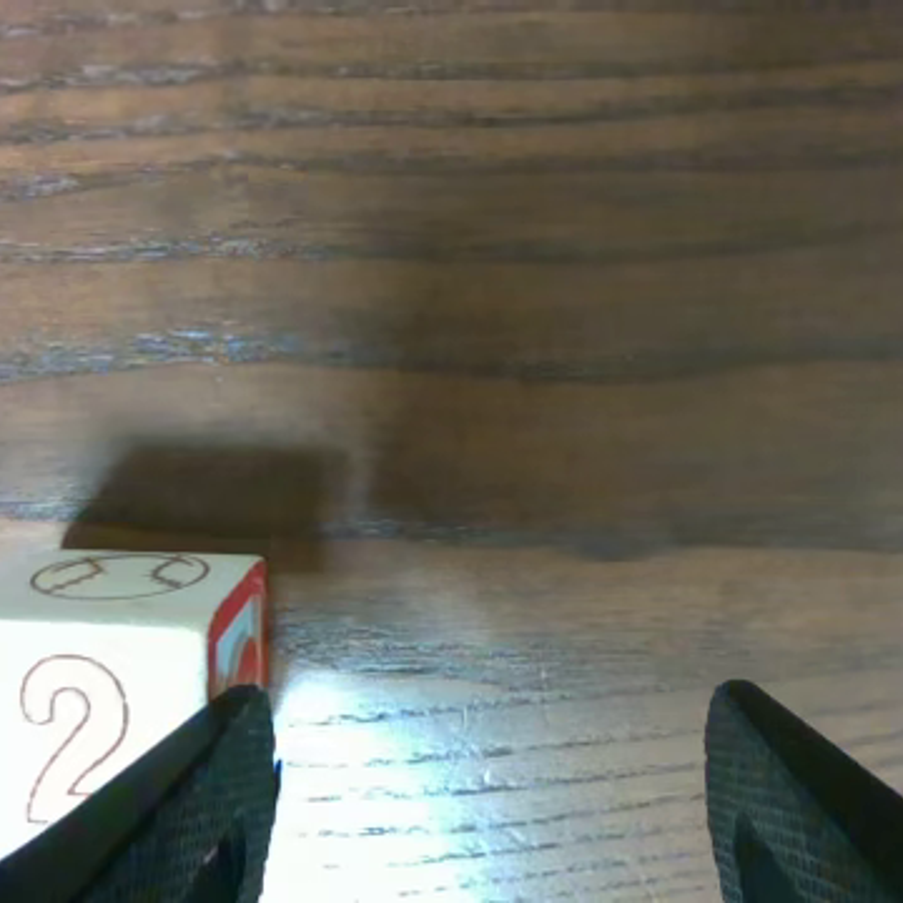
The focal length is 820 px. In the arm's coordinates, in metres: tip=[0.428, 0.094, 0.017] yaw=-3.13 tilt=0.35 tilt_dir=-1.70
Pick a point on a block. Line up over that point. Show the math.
Block: pixel (91, 648)
Spot straight below the gripper: (471, 667)
Offset right in the image: about -0.045 m
Offset up in the image: about 0.012 m
Image right, in the arm's axes = (cos(yaw), sin(yaw)) = (cos(-3.13), sin(-3.13)) = (-1.000, -0.012)
Image up, in the arm's axes = (-sin(yaw), cos(yaw)) = (0.012, -1.000)
Move = offset right * image right + offset up * image up = -0.045 * (-1.000, -0.012) + 0.012 * (0.012, -1.000) = (0.045, -0.011) m
Target = tip + move = (0.428, 0.094) + (0.045, -0.011) = (0.473, 0.083) m
Distance to move = sqrt(0.045^2 + (-0.011)^2) = 0.046 m
Already lined up (within 0.02 m)? 0.046 >= 0.02, so no
